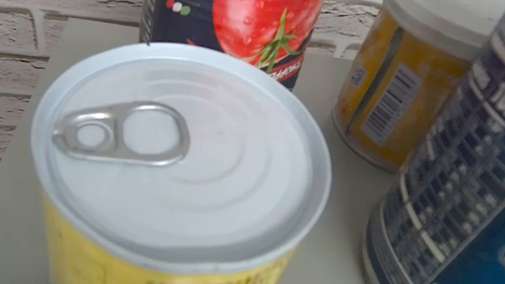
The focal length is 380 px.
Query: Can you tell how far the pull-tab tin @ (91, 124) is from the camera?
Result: Roughly 9.3 cm.
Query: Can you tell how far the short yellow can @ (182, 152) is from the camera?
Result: Roughly 9.2 cm.
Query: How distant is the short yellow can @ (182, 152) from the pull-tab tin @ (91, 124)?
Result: Somewhere around 2.3 cm.
